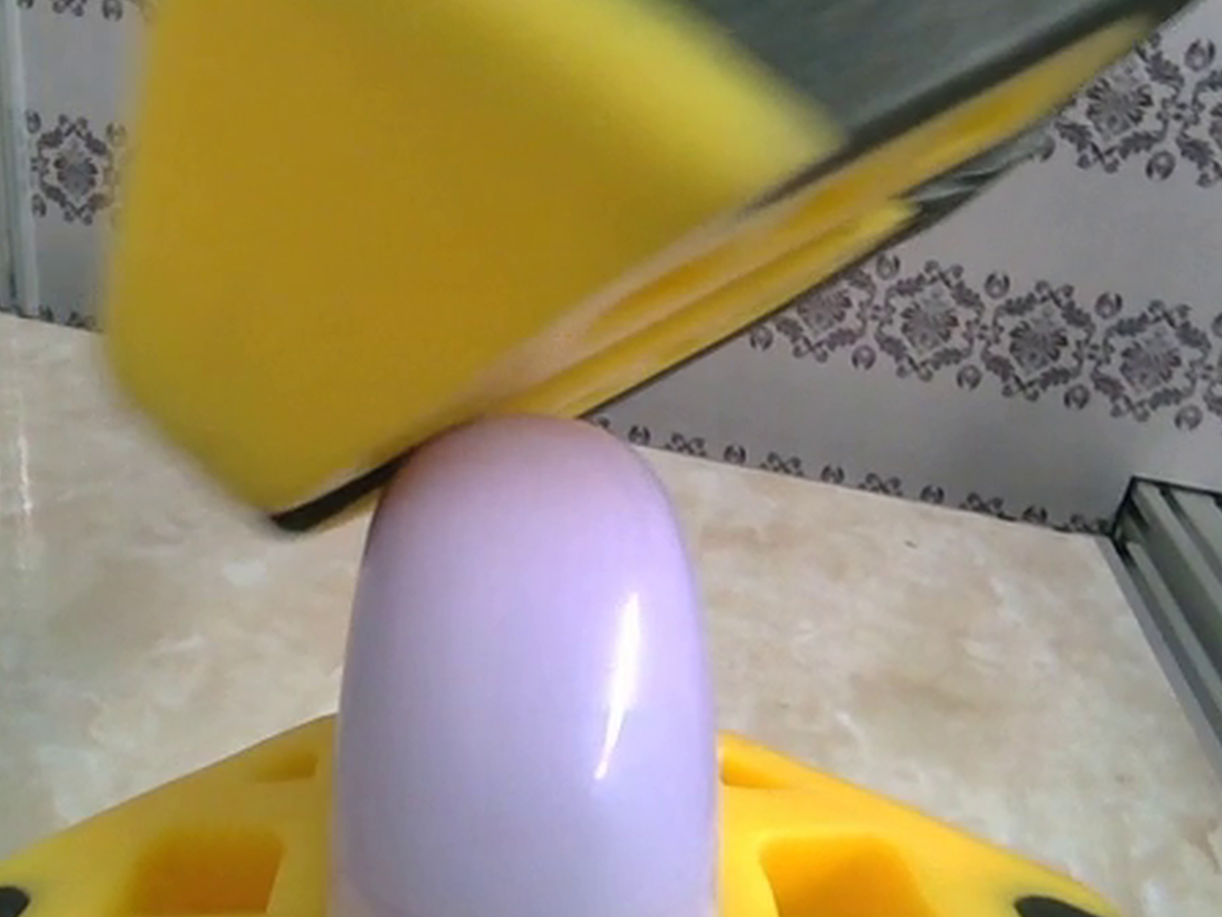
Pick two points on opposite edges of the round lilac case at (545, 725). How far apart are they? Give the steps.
Physical span ≈ 2.1 cm
Edge pixels: (338, 725), (714, 725)
Span in the image = 714 - 338 = 376 px
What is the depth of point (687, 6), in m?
0.04
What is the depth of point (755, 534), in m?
0.51
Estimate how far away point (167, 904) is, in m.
0.07
